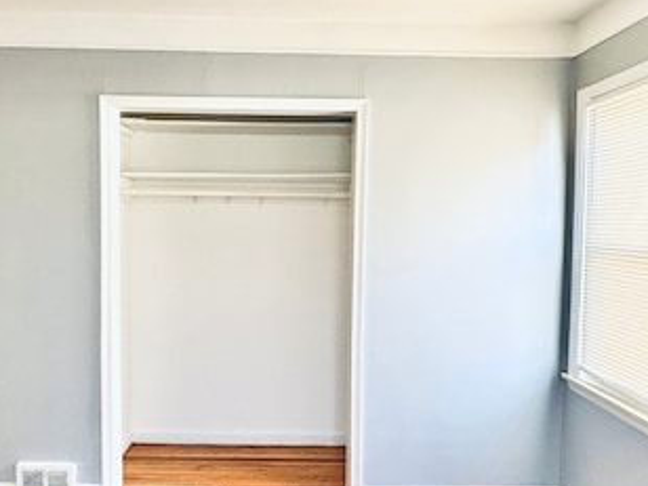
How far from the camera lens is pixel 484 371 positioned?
3.19m

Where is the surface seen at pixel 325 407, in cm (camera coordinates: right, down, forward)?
(-1, 105, 401)

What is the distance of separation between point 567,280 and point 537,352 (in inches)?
15.1

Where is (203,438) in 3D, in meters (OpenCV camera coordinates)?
(-0.79, 1.26, 3.96)

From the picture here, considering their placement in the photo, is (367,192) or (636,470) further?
(367,192)

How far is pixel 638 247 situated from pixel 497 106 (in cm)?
96

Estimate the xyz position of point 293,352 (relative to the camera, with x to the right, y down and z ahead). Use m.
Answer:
(-0.21, 0.70, 3.99)

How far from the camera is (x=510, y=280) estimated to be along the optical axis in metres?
3.17

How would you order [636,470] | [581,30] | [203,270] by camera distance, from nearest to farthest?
[636,470] → [581,30] → [203,270]

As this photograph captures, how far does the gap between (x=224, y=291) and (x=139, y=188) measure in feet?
2.73

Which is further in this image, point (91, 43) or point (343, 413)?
point (343, 413)

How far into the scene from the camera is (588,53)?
9.91 ft

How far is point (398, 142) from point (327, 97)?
1.35 ft

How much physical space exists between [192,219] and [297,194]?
0.68m

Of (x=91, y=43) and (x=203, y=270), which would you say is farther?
(x=203, y=270)

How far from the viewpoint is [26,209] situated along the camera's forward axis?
9.68ft

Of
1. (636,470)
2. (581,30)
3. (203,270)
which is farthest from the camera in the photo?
(203,270)

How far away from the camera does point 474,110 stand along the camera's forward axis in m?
3.12

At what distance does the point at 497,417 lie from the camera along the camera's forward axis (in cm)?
321

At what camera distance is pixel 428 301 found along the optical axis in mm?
3147

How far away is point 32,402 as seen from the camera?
2997 mm

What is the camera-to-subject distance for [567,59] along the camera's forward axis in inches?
124

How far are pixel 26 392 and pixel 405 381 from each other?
1881 millimetres
